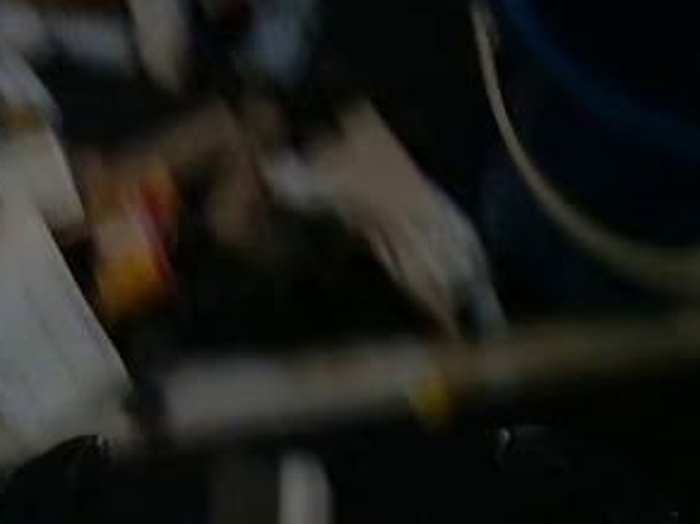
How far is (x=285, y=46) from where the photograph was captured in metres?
0.953

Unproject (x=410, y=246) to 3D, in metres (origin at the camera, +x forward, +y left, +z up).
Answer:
(0.830, -0.047, 0.012)

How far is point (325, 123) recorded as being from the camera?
2.863 ft

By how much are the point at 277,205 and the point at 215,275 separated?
8.2 cm

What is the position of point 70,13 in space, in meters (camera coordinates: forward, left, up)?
(0.958, 0.275, 0.245)

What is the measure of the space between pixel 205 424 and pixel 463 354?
22.3 centimetres

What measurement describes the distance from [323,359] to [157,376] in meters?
0.141

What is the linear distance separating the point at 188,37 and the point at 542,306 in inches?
16.22

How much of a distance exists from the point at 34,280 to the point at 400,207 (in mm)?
313

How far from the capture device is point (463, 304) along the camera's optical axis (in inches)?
32.91

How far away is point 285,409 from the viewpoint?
2.678 ft

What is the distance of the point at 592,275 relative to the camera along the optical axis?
2.642ft

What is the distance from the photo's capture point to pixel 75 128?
2.984 ft

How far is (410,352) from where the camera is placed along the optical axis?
844 millimetres

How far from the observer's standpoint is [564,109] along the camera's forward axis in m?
0.633

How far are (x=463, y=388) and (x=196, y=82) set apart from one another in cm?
38.0

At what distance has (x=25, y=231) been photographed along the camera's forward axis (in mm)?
829

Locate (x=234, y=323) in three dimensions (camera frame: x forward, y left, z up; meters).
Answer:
(0.844, 0.100, -0.053)
